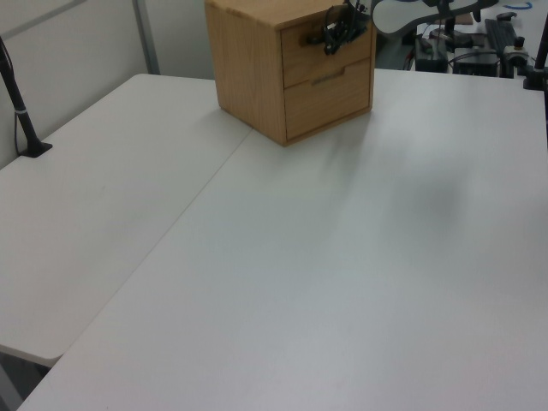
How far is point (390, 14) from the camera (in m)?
1.04
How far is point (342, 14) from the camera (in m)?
1.23
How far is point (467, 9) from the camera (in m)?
0.97
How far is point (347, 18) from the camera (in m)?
1.22
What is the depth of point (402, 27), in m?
1.05
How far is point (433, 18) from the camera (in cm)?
100.7
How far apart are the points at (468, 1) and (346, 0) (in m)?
0.33
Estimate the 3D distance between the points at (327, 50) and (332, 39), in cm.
3.6
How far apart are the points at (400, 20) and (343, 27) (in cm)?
24.5
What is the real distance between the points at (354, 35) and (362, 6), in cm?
15.1
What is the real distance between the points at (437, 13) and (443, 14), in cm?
1.2
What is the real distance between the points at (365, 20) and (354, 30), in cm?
6.2
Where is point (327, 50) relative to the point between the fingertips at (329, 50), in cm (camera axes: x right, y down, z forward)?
-0.7, 0.4, -2.2
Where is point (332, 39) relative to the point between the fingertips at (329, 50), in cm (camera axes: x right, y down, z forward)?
0.3, -1.3, -5.2
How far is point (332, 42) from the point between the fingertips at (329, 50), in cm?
5.4
